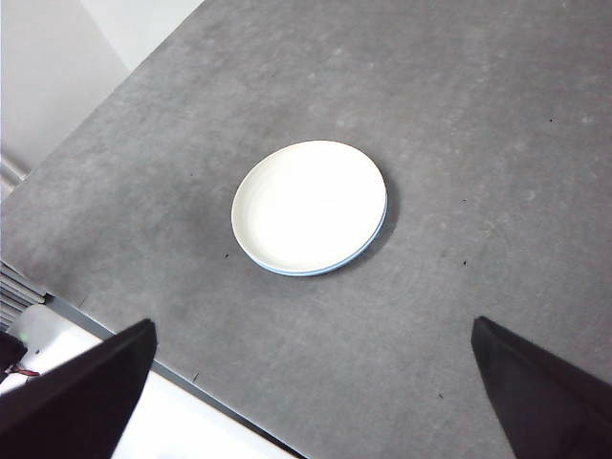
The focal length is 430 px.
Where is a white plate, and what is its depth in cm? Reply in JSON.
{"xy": [308, 205], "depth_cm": 57.2}
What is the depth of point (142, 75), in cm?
87.6
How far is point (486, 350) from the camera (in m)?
0.113
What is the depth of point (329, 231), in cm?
53.9
